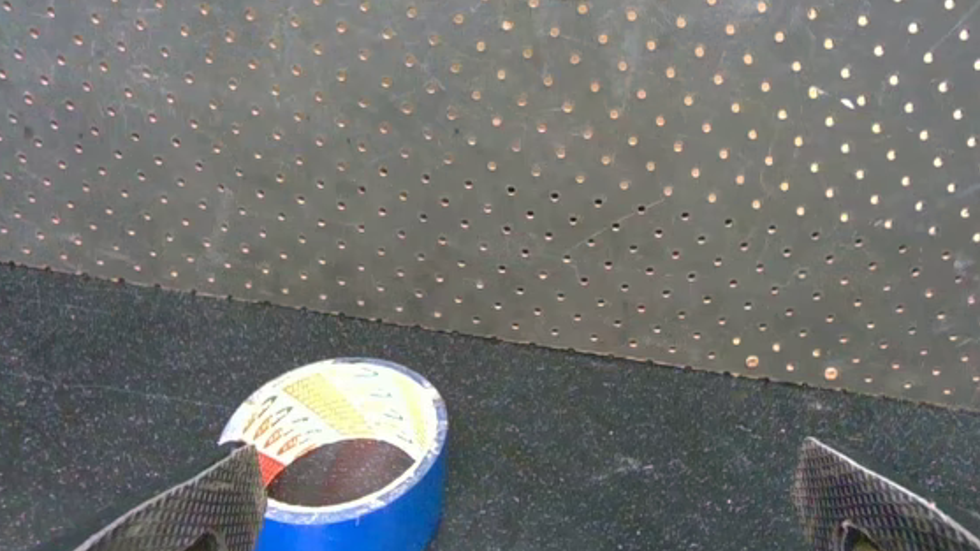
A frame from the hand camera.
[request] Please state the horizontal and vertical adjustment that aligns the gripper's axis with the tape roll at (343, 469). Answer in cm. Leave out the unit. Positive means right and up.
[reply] -9.4, -14.4
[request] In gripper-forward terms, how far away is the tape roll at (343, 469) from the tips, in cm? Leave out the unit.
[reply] 12.7
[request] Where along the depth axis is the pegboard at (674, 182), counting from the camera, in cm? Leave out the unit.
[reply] 32.8
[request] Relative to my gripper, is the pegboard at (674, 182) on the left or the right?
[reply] right
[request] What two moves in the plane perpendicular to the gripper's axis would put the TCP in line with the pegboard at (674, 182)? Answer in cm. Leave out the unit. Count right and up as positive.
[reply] 7.8, -3.6
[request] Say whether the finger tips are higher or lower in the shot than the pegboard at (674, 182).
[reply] lower
